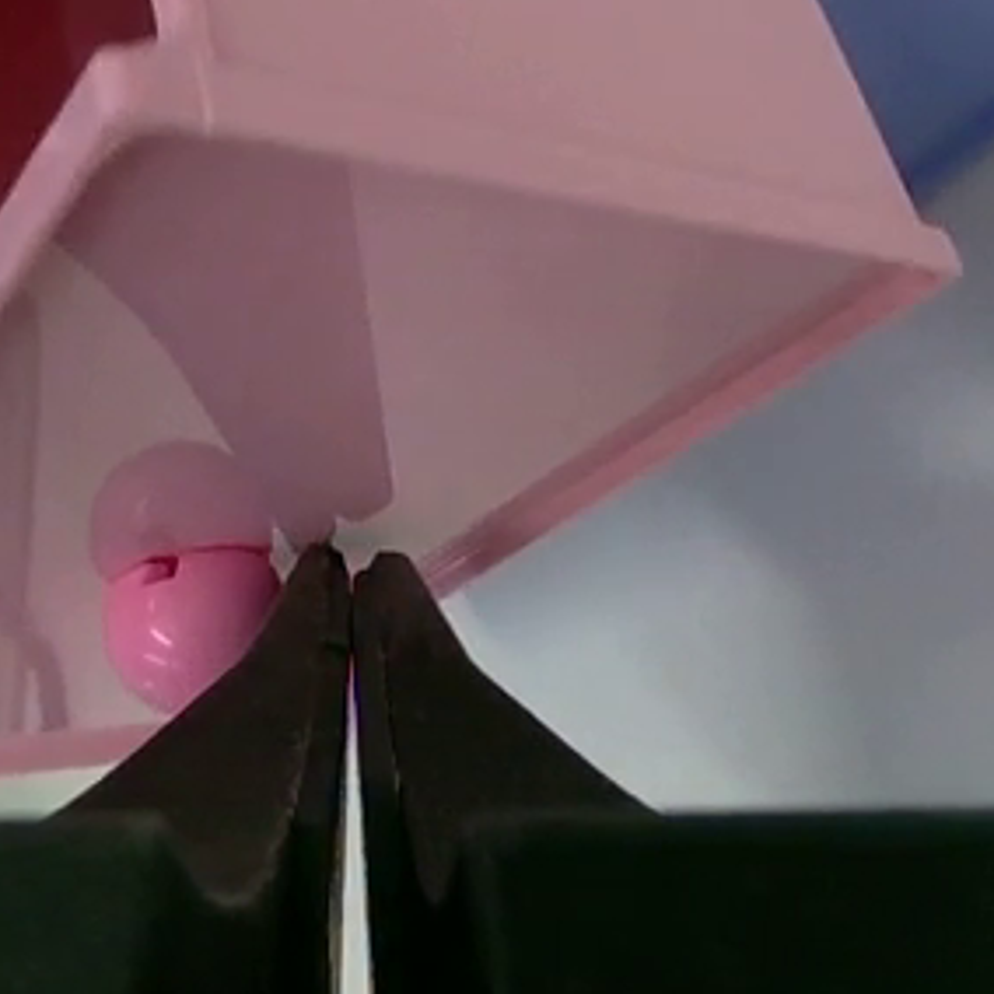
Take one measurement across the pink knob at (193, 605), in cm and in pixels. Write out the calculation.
Actual span ~ 1.9 cm
Edges: (117, 669), (260, 550)
Span in the image = sqrt((260 - 117)**2 + (669 - 550)**2) = 186 px
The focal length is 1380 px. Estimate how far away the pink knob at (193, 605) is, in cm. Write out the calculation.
Distance = focal length * actual span / span in the image = 1380 * 1.9 / 186 = 14.1 cm
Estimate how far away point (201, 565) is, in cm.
13.6
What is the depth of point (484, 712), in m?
0.097
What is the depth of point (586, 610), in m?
0.263
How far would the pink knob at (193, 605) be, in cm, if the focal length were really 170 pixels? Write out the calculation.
Distance = focal length * actual span / span in the image = 170 * 1.9 / 186 = 1.7 cm
